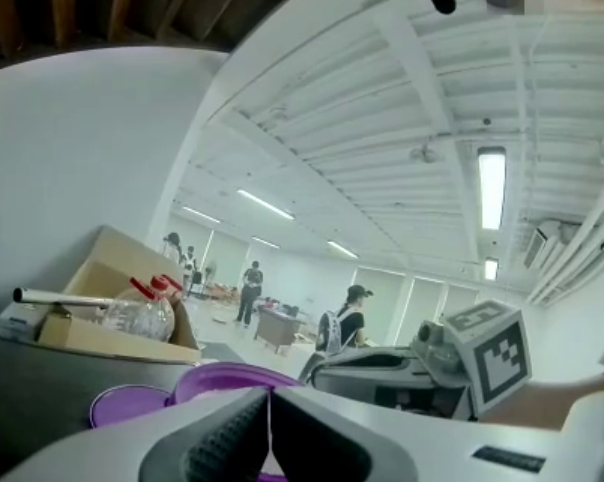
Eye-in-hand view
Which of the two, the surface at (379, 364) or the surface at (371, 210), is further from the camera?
The surface at (371, 210)
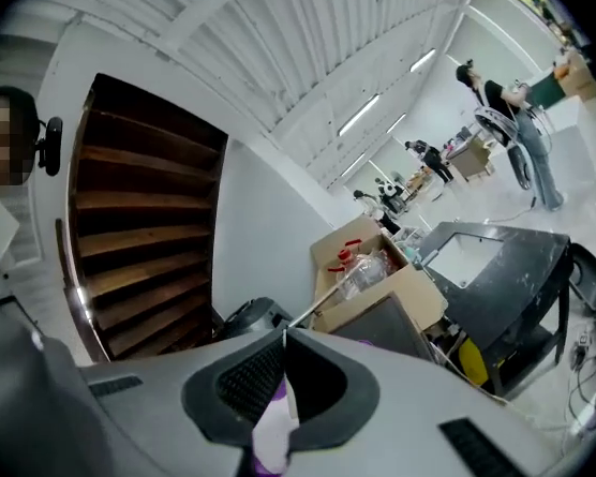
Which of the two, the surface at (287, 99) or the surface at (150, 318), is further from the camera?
The surface at (287, 99)
